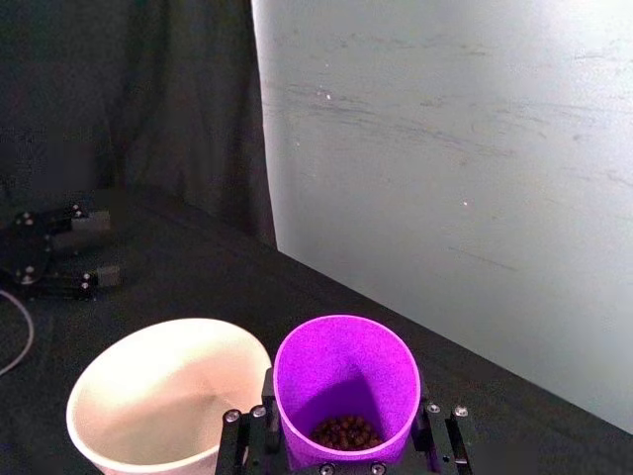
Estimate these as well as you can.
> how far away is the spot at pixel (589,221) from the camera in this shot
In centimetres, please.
56 cm.
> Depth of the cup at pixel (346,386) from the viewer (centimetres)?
17 cm.
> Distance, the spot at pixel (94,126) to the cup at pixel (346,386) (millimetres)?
817 mm.
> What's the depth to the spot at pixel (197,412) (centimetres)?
33 cm.
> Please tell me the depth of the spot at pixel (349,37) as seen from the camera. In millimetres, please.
732 mm.
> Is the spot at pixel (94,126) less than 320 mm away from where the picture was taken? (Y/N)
N.
